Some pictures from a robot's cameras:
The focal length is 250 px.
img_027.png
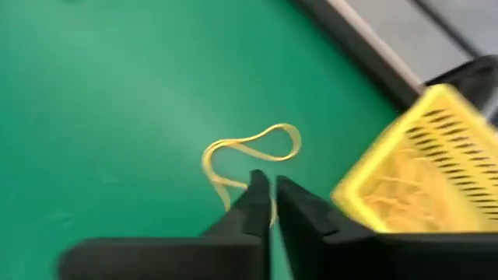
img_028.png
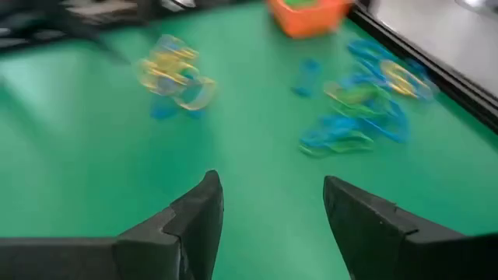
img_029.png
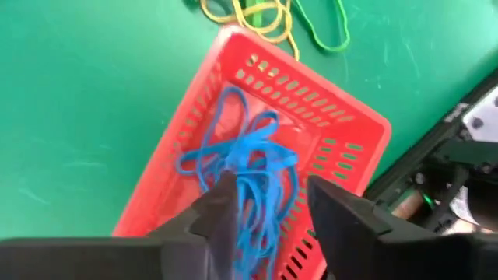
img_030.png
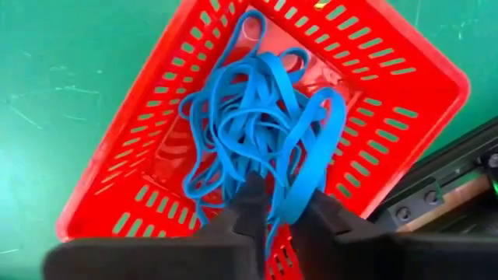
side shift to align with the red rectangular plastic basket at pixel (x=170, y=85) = 48 mm left
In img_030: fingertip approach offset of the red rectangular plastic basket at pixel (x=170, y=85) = 19 mm
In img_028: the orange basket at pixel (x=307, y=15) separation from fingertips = 391 mm
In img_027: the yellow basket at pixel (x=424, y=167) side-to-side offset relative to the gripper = 143 mm right
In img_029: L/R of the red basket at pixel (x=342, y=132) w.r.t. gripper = Right
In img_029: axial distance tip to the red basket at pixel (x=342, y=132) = 70 mm
